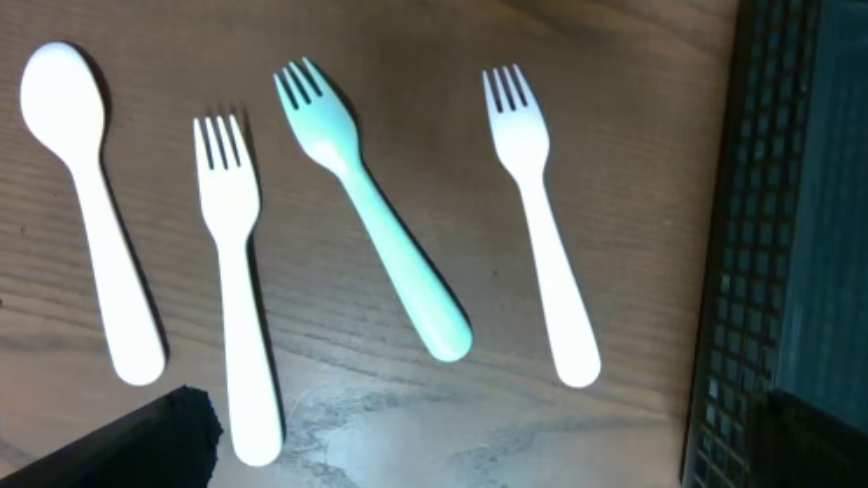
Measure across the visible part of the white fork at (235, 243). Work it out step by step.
True span: about 16.2 cm
Opposite edges: (219, 118), (265, 463)
Span in the image = sqrt((265 - 219)^2 + (463 - 118)^2) = 348 px
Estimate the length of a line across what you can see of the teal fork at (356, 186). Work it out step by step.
True span: about 15.9 cm
Opposite edges: (289, 66), (455, 360)
Span in the image = sqrt((455 - 289)^2 + (360 - 66)^2) = 338 px
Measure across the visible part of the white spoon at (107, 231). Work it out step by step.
True span: about 15.8 cm
Opposite edges: (41, 48), (159, 375)
Span in the image = sqrt((159 - 41)^2 + (375 - 48)^2) = 348 px
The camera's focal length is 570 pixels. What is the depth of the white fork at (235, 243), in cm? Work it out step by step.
Distance = focal length * true span / span in the image = 570 * 16.2 / 348 = 26.5 cm
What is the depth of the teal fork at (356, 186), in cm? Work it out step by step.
Distance = focal length * true span / span in the image = 570 * 15.9 / 338 = 26.8 cm
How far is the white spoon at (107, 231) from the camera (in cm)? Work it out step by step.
Distance = focal length * true span / span in the image = 570 * 15.8 / 348 = 25.9 cm
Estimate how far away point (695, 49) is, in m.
0.284
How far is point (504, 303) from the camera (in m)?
0.276
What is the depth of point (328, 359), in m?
0.269
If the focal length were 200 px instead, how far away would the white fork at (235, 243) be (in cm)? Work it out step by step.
Distance = focal length * true span / span in the image = 200 * 16.2 / 348 = 9.3 cm
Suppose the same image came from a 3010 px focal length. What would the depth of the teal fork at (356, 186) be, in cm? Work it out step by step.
Distance = focal length * true span / span in the image = 3010 * 15.9 / 338 = 141.6 cm
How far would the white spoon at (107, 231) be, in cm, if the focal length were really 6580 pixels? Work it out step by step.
Distance = focal length * true span / span in the image = 6580 * 15.8 / 348 = 298.7 cm
